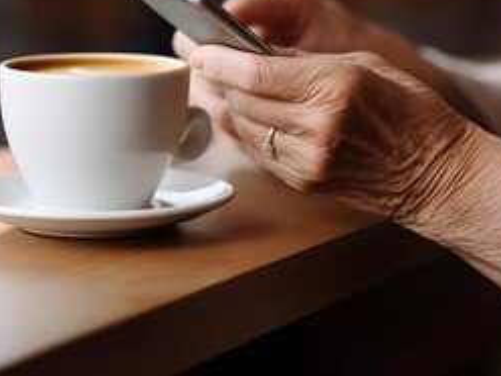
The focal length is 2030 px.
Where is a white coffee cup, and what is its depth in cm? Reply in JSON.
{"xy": [97, 126], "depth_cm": 109.1}
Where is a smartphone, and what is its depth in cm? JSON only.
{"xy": [196, 15], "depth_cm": 110.7}
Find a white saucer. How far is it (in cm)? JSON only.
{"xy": [95, 223], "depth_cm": 107.5}
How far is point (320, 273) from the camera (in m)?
1.107
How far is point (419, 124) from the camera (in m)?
1.151
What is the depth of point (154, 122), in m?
1.103
